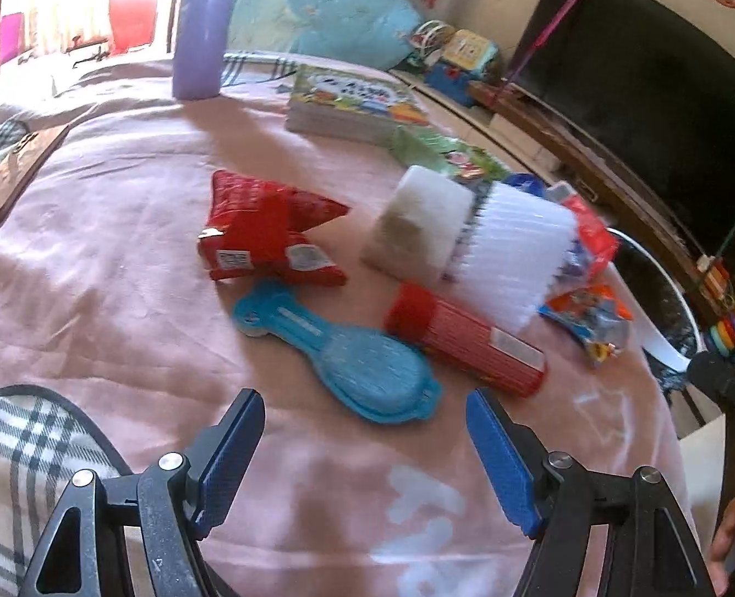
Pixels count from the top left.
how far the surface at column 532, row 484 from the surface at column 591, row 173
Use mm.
1133 mm
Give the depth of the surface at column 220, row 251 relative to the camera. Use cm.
15.8 cm
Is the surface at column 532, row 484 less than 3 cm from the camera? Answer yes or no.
no
